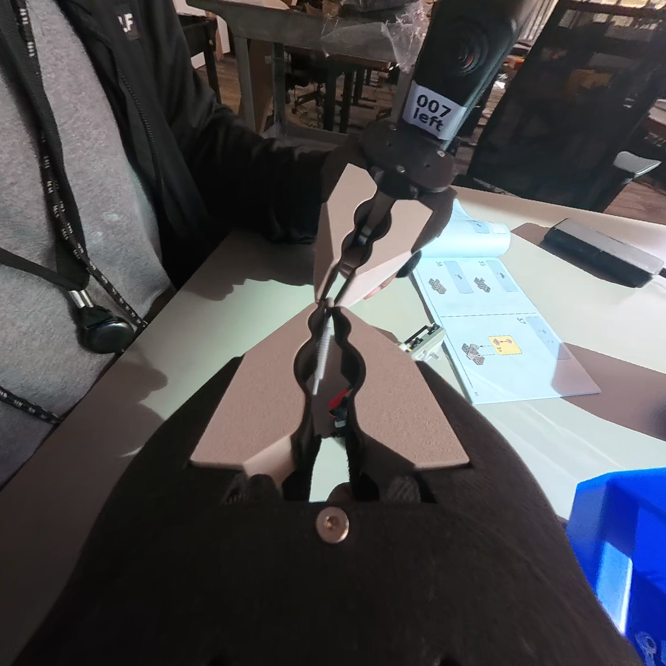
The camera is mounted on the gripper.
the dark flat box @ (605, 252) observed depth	36.2 cm
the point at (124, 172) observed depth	22.6 cm
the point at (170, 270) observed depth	32.1 cm
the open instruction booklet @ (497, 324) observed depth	29.4 cm
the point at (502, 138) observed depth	114.0 cm
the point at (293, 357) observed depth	9.6 cm
